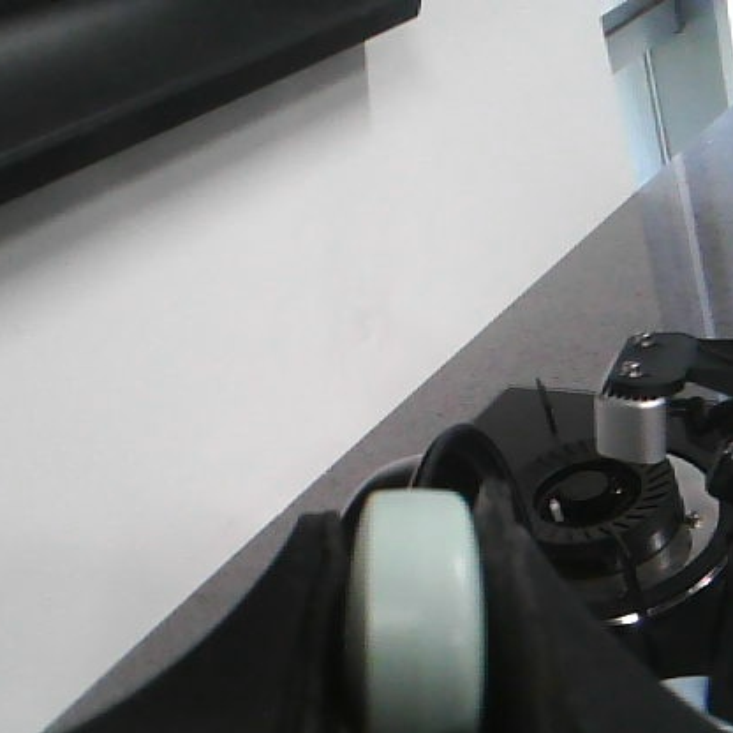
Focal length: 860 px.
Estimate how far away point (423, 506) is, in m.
0.104
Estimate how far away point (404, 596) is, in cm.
9.2
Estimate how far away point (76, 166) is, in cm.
48.9
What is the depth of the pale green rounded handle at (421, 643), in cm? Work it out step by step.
Physical size: about 1.5 cm
Edges: (344, 643), (483, 643)
Size in the image = 483 - 344 = 139 px
Distance = focal length * physical size / size in the image = 860 * 1.5 / 139 = 9.3 cm
